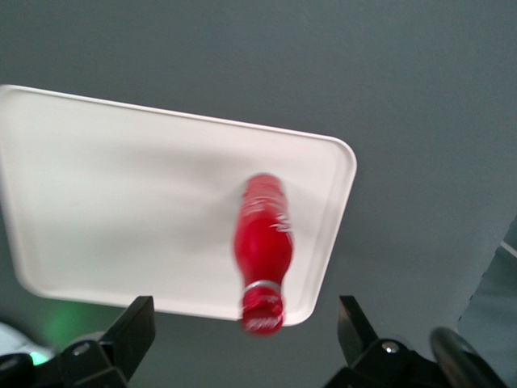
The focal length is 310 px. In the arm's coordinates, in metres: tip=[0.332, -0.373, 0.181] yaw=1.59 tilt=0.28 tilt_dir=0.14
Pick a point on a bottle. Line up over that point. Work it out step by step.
Bottle: pixel (262, 234)
Where the gripper would land: (245, 218)
Gap right in the image: about 0.013 m
Gap up in the image: about -0.003 m
Image right, in the arm's axes = (cos(yaw), sin(yaw)) = (cos(1.59), sin(1.59)) = (-0.019, 1.000)
Image up, in the arm's axes = (-sin(yaw), cos(yaw)) = (-1.000, -0.019)
Move = gap right * image right + gap up * image up = 0.013 * (-0.019, 1.000) + (-0.003) * (-1.000, -0.019) = (0.003, 0.013) m
New position = tip + move = (0.332, -0.373) + (0.003, 0.013) = (0.335, -0.360) m
Length of the move = sqrt(0.003^2 + 0.013^2) = 0.013 m
Lined up to begin with (within 0.02 m)? 0.013 < 0.02, so yes
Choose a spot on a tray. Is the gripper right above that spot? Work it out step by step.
Tray: pixel (122, 203)
Where the gripper would land: (245, 218)
Gap right in the image: about -0.134 m
Gap up in the image: about -0.026 m, ignoring height (the point only appears above the landing spot because of the viewpoint)
Image right, in the arm's axes = (cos(yaw), sin(yaw)) = (cos(1.59), sin(1.59)) = (-0.019, 1.000)
Image up, in the arm's axes = (-sin(yaw), cos(yaw)) = (-1.000, -0.019)
Move = gap right * image right + gap up * image up = -0.134 * (-0.019, 1.000) + (-0.026) * (-1.000, -0.019) = (0.029, -0.134) m
New position = tip + move = (0.332, -0.373) + (0.029, -0.134) = (0.361, -0.507) m
Length of the move = sqrt(0.029^2 + (-0.134)^2) = 0.137 m
Lined up (within 0.02 m)? 0.137 >= 0.02, so no
